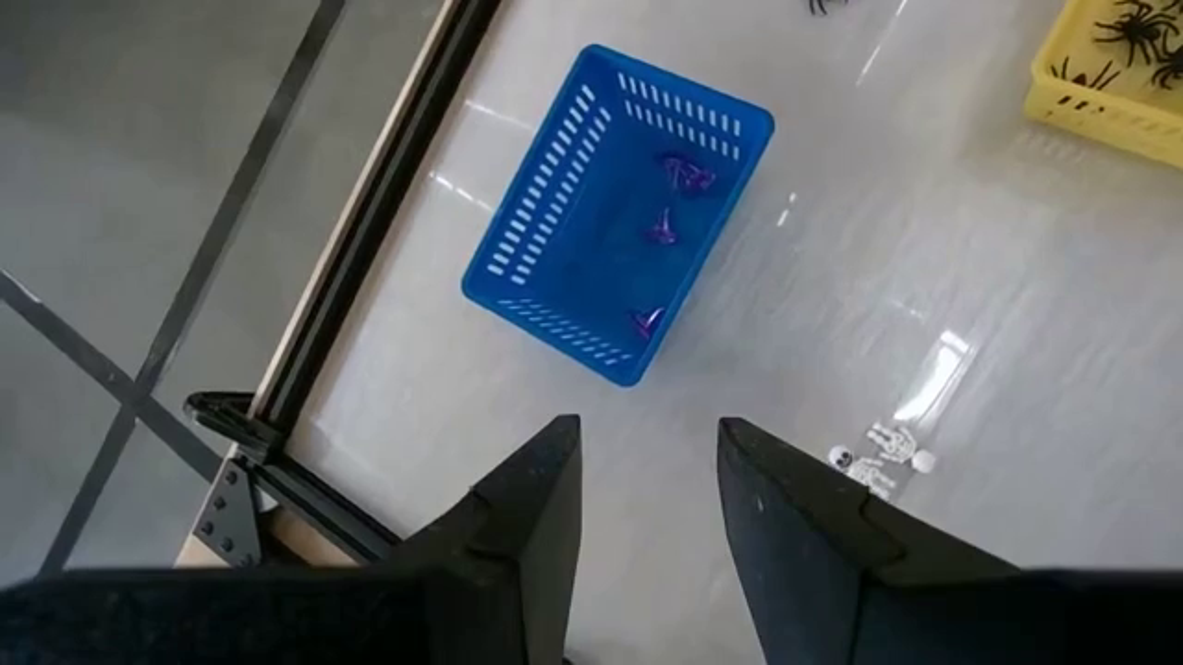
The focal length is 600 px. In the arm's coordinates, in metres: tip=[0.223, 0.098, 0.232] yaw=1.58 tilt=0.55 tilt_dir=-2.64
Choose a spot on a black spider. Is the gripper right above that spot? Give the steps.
Black spider: at (1139, 30)
Going straight down, the gripper lands at: (736, 426)
Error right in the picture ≈ 0.201 m
Error up in the picture ≈ 0.193 m
Picture right, in the arm's axes = (cos(yaw), sin(yaw)) = (cos(1.58), sin(1.58)) = (-0.009, 1.000)
Picture up, in the arm's axes = (-sin(yaw), cos(yaw)) = (-1.000, -0.009)
Move = error right · picture right + error up · picture up = 0.201 · (-0.009, 1.000) + 0.193 · (-1.000, -0.009) = (-0.195, 0.199) m
Target = tip + move = (0.223, 0.098) + (-0.195, 0.199) = (0.028, 0.297) m
Distance to move = √((-0.195)² + 0.199²) = 0.279 m
Lined up (within 0.02 m)? 0.279 ≥ 0.02, so no
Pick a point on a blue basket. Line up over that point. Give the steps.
Blue basket: at (573, 274)
Going straight down, the gripper lands at: (736, 426)
Error right in the picture ≈ -0.093 m
Error up in the picture ≈ 0.093 m
Picture right, in the arm's axes = (cos(yaw), sin(yaw)) = (cos(1.58), sin(1.58)) = (-0.009, 1.000)
Picture up, in the arm's axes = (-sin(yaw), cos(yaw)) = (-1.000, -0.009)
Move = error right · picture right + error up · picture up = -0.093 · (-0.009, 1.000) + 0.093 · (-1.000, -0.009) = (-0.092, -0.094) m
Target = tip + move = (0.223, 0.098) + (-0.092, -0.094) = (0.131, 0.004) m
Distance to move = √((-0.092)² + (-0.094)²) = 0.132 m
Lined up before the move (within 0.02 m)? 0.132 ≥ 0.02, so no
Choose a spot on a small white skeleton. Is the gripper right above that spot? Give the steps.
Small white skeleton: at (901, 451)
Going straight down, the gripper lands at: (736, 426)
Error right in the picture ≈ 0.084 m
Error up in the picture ≈ -0.013 m
Picture right, in the arm's axes = (cos(yaw), sin(yaw)) = (cos(1.58), sin(1.58)) = (-0.009, 1.000)
Picture up, in the arm's axes = (-sin(yaw), cos(yaw)) = (-1.000, -0.009)
Move = error right · picture right + error up · picture up = 0.084 · (-0.009, 1.000) + (-0.013) · (-1.000, -0.009) = (0.012, 0.084) m
Target = tip + move = (0.223, 0.098) + (0.012, 0.084) = (0.235, 0.182) m
Distance to move = √(0.012² + 0.084²) = 0.085 m
Lined up (within 0.02 m)? 0.085 ≥ 0.02, so no
